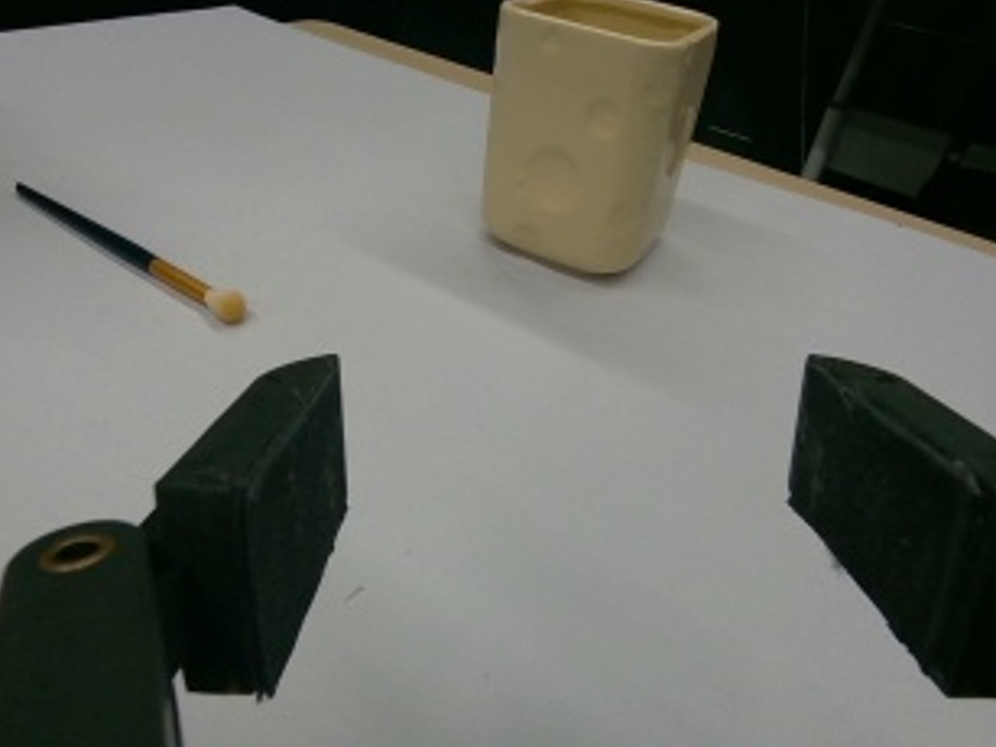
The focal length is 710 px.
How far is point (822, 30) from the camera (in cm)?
161.1
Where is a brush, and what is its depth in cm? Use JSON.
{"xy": [225, 300], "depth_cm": 27.3}
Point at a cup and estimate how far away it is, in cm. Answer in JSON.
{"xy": [601, 53], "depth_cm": 27.3}
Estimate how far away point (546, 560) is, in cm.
20.8
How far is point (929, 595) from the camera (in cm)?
7.4
